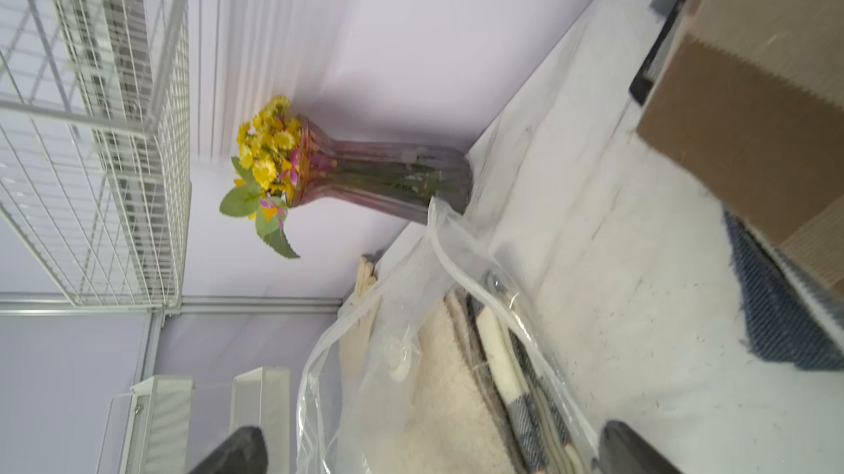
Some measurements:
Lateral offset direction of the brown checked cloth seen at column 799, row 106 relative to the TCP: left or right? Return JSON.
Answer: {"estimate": "right"}
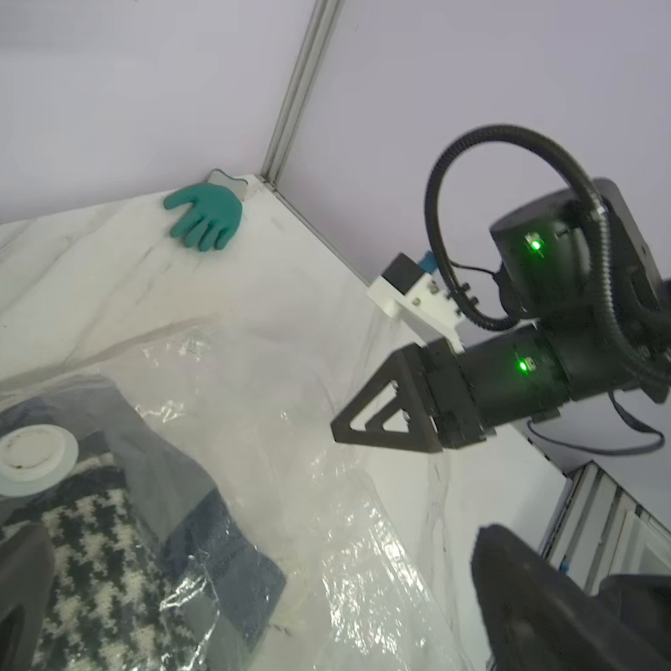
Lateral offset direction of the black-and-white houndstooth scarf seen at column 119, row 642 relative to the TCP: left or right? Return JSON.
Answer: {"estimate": "left"}
